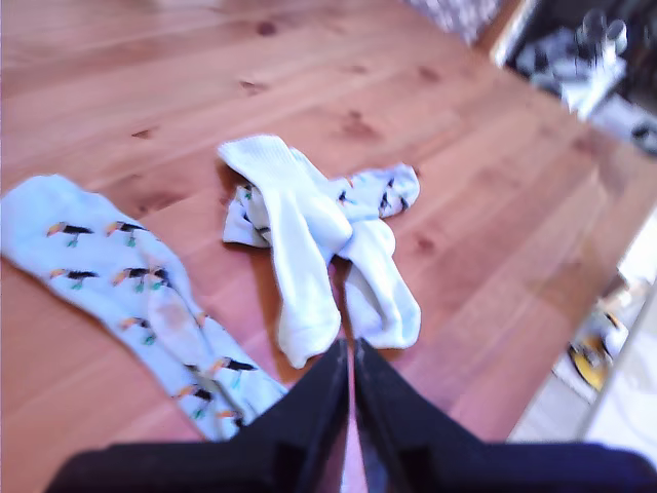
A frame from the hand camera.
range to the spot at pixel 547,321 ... 16 inches
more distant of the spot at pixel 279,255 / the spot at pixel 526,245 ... the spot at pixel 526,245
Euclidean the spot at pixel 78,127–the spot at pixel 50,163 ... 2 inches
